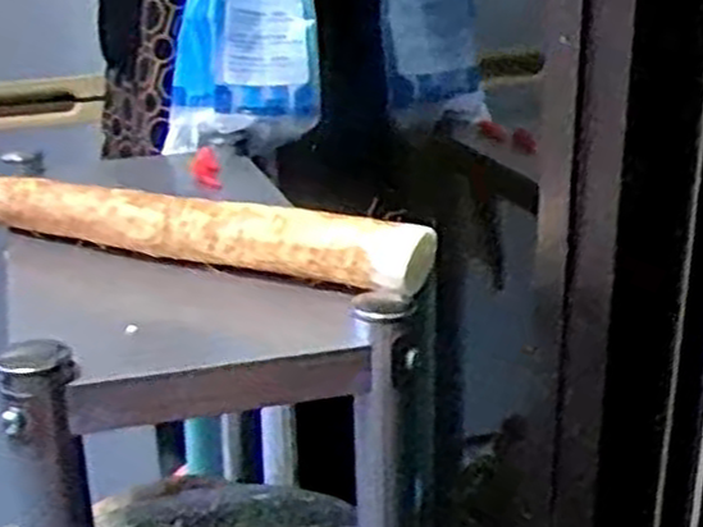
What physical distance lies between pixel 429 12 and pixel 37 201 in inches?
14.42

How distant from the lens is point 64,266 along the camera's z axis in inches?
23.63

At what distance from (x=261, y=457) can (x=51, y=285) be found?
338 millimetres

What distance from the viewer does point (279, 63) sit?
2.484 feet

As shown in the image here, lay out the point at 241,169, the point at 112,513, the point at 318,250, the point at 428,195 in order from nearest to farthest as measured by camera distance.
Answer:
the point at 318,250
the point at 112,513
the point at 241,169
the point at 428,195

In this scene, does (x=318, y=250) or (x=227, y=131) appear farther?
(x=227, y=131)

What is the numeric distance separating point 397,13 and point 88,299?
0.349 m

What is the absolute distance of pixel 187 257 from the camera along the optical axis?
54.5 centimetres

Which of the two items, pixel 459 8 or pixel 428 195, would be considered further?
pixel 428 195

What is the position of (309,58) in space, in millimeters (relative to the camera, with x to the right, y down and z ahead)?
(-33, -162, 762)

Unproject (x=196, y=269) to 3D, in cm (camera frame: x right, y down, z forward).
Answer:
(-8.8, 0.3, 54.7)

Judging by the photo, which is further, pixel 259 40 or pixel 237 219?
pixel 259 40

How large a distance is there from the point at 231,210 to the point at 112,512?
23.7 centimetres

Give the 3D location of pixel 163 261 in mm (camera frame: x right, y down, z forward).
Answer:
(-109, -1, 560)

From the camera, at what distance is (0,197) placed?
1.982ft

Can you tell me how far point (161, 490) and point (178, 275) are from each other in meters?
0.206

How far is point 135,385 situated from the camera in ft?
1.415

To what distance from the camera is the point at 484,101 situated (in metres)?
0.854

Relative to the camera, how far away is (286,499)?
0.650m

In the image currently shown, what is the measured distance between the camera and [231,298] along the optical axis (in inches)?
21.93

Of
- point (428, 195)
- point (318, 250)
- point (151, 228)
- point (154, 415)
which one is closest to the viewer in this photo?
point (154, 415)

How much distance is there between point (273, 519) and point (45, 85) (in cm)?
83.8

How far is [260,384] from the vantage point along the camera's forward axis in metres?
0.455
